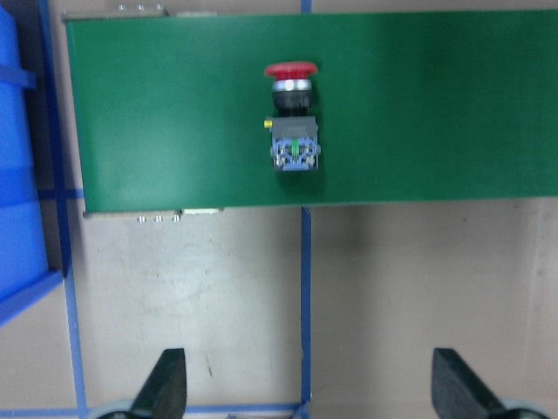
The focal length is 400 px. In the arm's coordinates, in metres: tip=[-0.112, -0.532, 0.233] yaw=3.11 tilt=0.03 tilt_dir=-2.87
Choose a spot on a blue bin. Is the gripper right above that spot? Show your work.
Blue bin: pixel (26, 278)
Going straight down, the gripper lands at: (287, 242)
Gap right in the picture ~ -0.238 m
Gap up in the picture ~ -0.020 m
Picture right, in the arm's axes = (cos(yaw), sin(yaw)) = (cos(3.11), sin(3.11)) = (-1.000, 0.032)
Picture up, in the arm's axes = (-sin(yaw), cos(yaw)) = (-0.032, -1.000)
Move = gap right * picture right + gap up * picture up = -0.238 * (-1.000, 0.032) + (-0.020) * (-0.032, -1.000) = (0.239, 0.012) m
Target = tip + move = (-0.112, -0.532) + (0.239, 0.012) = (0.127, -0.520) m
Distance to move = sqrt(0.239**2 + 0.012**2) = 0.239 m
Lined up (within 0.02 m)? 0.239 >= 0.02, so no
